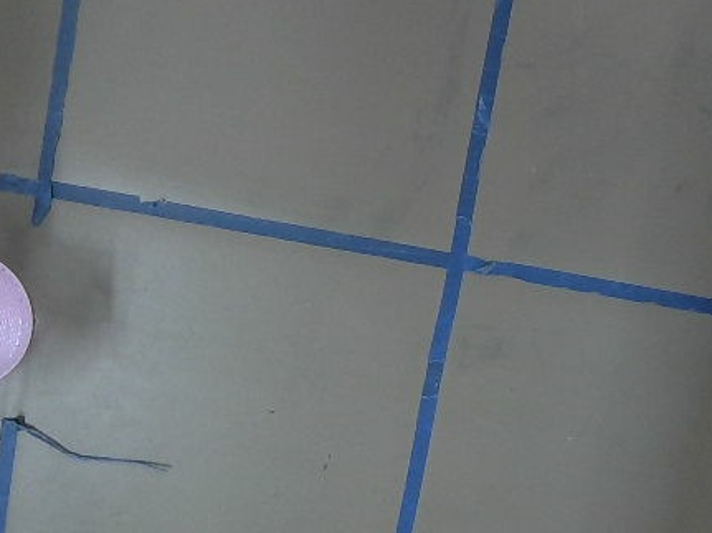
Operator: What distance separates the surface at 184,365 from the camera?
Robot: Approximately 463 millimeters
Operator: Give me the depth of the surface at 119,418.
Robot: Approximately 465 millimeters
Operator: In this picture, how far from the camera is the surface at 12,236?
Robot: Approximately 459 millimeters
